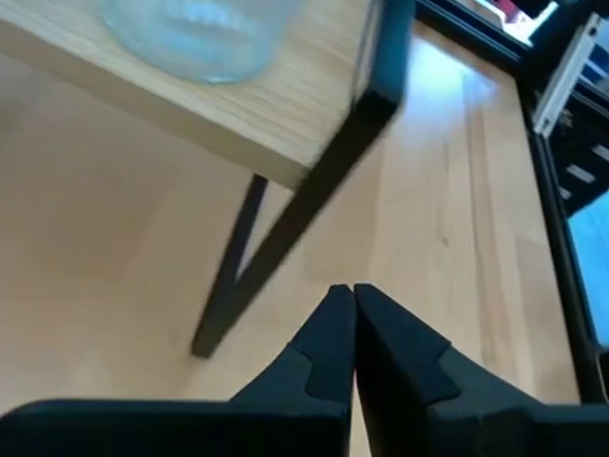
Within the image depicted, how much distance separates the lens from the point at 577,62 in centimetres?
57.1

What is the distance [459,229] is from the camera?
0.40 m

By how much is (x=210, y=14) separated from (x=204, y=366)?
0.545 feet

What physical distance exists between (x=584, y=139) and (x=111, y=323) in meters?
0.68

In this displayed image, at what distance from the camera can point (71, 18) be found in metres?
0.13

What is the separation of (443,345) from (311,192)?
0.07 metres

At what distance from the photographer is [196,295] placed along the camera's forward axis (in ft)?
0.86

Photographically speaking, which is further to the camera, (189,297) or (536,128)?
(536,128)

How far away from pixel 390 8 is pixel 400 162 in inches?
10.92

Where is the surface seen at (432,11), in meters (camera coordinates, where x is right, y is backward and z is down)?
(0.162, -0.596, -0.275)

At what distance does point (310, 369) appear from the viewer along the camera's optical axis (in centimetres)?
6.6

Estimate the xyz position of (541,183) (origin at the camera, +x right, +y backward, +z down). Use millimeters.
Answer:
(256, -513, -49)

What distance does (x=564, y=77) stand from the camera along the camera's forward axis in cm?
57.2

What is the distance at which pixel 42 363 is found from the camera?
8.32 inches

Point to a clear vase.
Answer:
[190, 9]

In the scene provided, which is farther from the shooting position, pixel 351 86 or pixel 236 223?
pixel 236 223

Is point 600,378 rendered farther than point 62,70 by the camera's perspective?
Yes

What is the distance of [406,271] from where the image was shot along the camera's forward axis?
344mm
